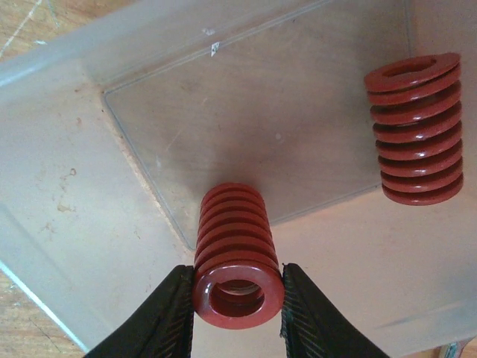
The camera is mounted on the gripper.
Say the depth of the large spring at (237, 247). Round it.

4 inches

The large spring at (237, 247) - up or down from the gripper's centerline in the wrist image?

up

